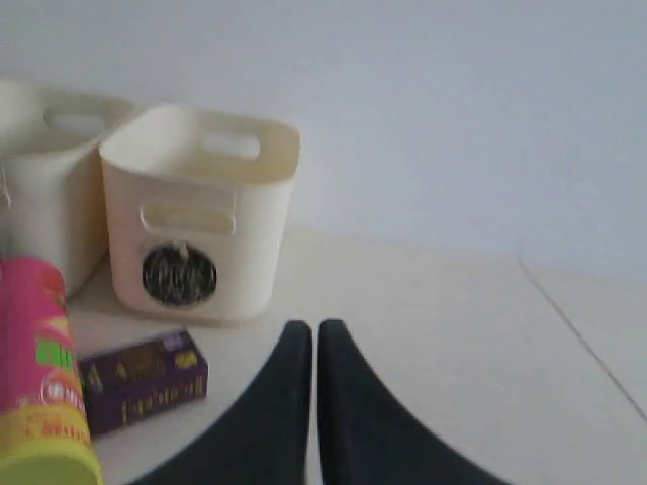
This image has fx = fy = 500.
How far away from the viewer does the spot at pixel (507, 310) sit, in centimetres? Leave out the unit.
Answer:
60.2
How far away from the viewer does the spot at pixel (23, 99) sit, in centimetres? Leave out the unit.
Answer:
59.9
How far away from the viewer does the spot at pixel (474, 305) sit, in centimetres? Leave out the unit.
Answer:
60.2
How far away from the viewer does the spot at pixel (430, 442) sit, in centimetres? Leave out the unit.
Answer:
7.0
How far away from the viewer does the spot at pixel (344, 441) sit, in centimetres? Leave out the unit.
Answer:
7.0
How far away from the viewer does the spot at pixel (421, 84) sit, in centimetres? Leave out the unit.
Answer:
62.4
